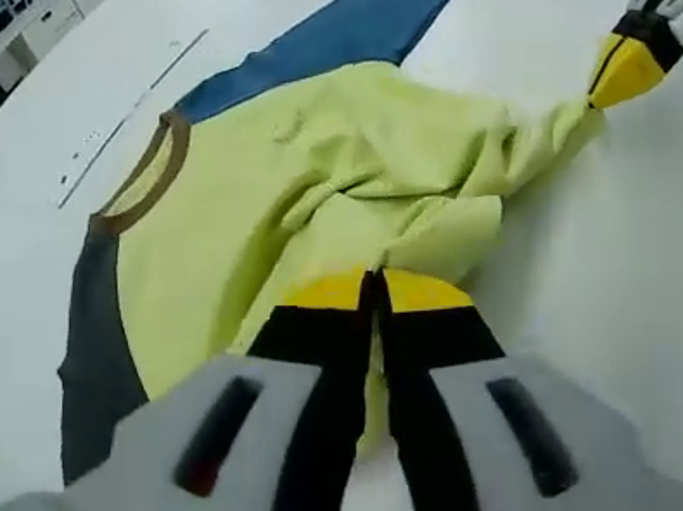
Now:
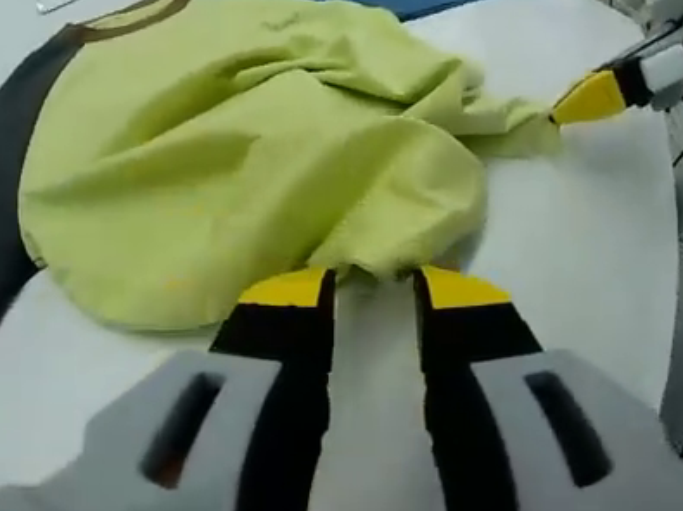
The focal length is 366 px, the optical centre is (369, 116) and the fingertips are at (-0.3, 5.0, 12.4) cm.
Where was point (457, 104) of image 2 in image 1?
[501, 166]
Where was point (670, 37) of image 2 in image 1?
out of view
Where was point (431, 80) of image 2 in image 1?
[468, 156]
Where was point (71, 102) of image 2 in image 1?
[146, 304]
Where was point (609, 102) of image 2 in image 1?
[645, 74]
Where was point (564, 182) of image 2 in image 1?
[618, 164]
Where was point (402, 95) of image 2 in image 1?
[446, 186]
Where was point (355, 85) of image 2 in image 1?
[396, 193]
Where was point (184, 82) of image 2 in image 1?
[240, 255]
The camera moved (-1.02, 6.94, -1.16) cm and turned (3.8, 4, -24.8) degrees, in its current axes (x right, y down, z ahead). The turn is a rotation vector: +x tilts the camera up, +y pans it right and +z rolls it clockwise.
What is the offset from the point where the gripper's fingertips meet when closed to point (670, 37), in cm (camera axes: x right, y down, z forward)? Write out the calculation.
Match in image 1: out of view, so can't triangulate
Estimated depth ≈ 17.4 cm
Right of the camera ≈ 19.6 cm
Down from the camera ≈ -5.2 cm
From the fingertips = (right, down, depth) − fingertips = (19.6, -5.2, 17.4) − (-0.3, 5.0, 12.4) = (19.9, -10.2, 5.0) cm
If I closed now, would that point be between the fingertips? no
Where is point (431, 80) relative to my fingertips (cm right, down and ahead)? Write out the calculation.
Match in image 1: (468, 156)
Lens distortion: small
With the camera's turn undone = (468, 156) rotated by (-3.8, -4, 24.8) degrees = (412, 212)
Shift in y = 212 − 80 = 132 px
Pixels from centre = 212 − 116 = 96 px
Depth = (focal length × move down − pixels from centre × move ahead) ÷ shift = (366 × 6.94 − 96 × (-1.16)) ÷ 132 = (2540.04 − (-111.36)) ÷ 132 = 2651.4 ÷ 132 = 20.1 cm
Right of the camera = (x − centre x) × depth ÷ focal length = (431 − 369) × 20.1 ÷ 366 = 3.4 cm
Down from the camera = (y − centre y) × depth ÷ focal length = (80 − 116) × 20.1 ÷ 366 = -2.0 cm
From the fingertips = (right, down, depth) − fingertips = (3.4, -2.0, 20.1) − (-0.3, 5.0, 12.4) = (3.7, -7.0, 7.7) cm
If I closed now, would that point be between the fingertips? no
